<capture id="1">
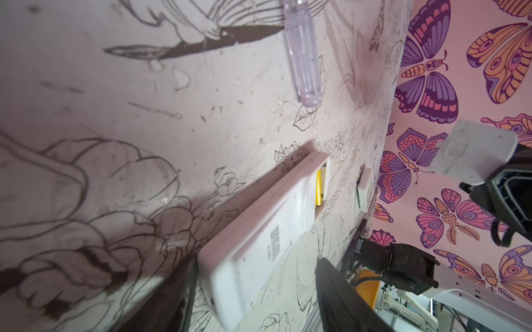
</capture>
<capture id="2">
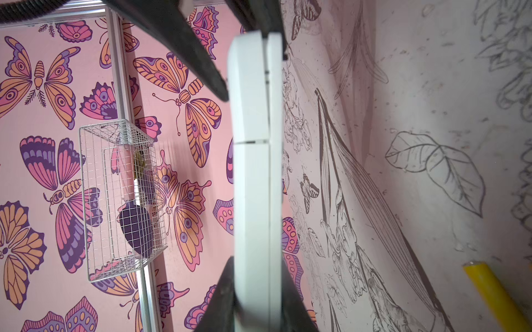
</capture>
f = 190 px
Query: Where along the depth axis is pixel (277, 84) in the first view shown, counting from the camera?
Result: 0.122 m
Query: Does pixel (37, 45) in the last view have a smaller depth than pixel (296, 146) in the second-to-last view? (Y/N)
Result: N
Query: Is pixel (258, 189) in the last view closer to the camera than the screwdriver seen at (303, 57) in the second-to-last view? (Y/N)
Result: Y
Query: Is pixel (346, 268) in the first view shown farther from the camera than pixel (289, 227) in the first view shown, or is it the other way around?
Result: Pixel (346, 268) in the first view shown
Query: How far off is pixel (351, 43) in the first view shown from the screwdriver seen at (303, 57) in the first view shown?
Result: 0.119 m
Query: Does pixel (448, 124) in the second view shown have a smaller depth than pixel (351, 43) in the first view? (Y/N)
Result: Y
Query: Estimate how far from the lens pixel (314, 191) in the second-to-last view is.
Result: 0.157 m
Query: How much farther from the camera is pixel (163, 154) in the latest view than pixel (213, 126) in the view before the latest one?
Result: 0.448 m
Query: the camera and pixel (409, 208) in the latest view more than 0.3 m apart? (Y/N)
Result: N
